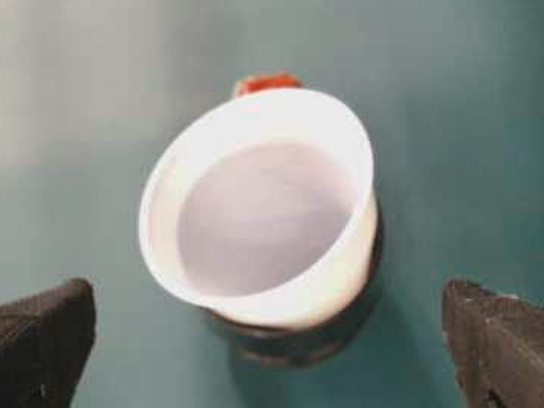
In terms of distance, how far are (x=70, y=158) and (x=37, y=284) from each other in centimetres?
5.8

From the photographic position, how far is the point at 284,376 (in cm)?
36.8

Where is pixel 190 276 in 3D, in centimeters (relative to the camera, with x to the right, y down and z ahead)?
(-2.8, 2.5, 32.7)

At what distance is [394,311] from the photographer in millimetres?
376

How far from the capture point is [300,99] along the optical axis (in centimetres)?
32.3

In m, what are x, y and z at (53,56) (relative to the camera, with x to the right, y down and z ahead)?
(-0.098, -0.066, 0.439)

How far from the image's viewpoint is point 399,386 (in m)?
0.363

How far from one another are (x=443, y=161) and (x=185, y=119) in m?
0.112

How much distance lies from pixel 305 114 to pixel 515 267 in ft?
0.376

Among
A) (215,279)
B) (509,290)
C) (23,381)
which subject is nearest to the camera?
(23,381)

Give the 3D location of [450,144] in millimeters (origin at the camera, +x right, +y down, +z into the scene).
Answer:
(75, -25, 403)

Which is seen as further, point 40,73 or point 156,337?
point 40,73

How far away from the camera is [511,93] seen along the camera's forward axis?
41.1cm

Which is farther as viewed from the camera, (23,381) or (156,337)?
(156,337)

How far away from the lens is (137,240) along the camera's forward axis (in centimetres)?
39.8

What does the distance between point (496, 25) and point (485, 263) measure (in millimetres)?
112

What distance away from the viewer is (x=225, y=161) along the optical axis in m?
0.345

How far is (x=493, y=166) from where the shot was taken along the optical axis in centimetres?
39.8

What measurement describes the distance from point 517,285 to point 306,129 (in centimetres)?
11.2

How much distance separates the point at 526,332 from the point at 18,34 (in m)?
0.389

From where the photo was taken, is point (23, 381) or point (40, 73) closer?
point (23, 381)

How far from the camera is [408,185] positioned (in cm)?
39.7

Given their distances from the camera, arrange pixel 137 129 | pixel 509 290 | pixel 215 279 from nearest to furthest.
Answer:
pixel 215 279 → pixel 509 290 → pixel 137 129
